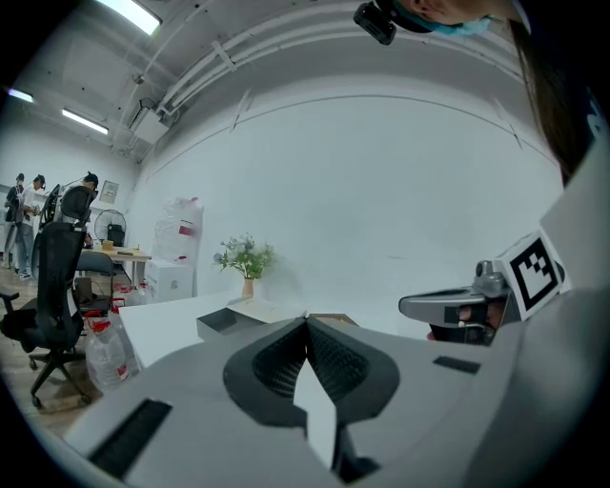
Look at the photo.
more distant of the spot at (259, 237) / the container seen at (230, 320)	spot at (259, 237)
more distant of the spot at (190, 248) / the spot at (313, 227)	spot at (190, 248)
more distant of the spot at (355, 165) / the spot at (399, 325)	spot at (355, 165)
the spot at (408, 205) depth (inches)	22.9
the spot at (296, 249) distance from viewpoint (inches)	28.4
